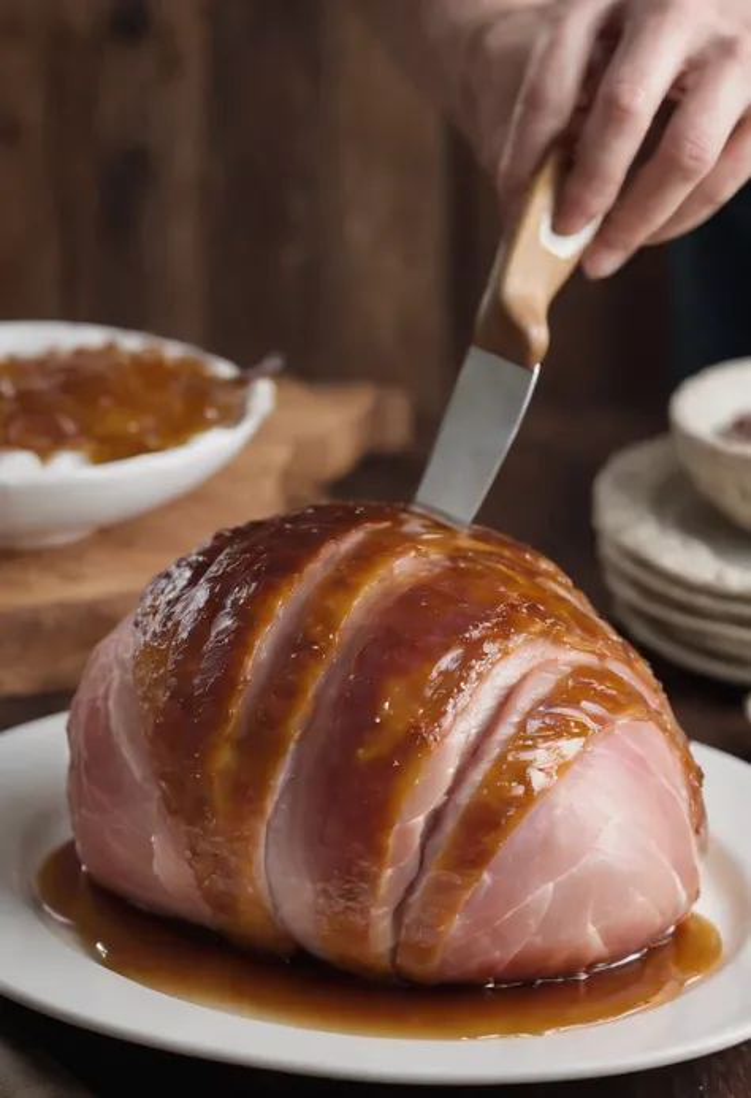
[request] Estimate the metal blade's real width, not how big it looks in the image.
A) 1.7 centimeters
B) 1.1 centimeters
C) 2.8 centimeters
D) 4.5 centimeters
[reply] C
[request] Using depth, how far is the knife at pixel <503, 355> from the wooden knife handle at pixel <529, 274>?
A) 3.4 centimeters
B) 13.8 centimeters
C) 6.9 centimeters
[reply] A
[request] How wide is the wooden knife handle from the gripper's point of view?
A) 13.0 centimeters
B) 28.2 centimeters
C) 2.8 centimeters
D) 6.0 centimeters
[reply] C
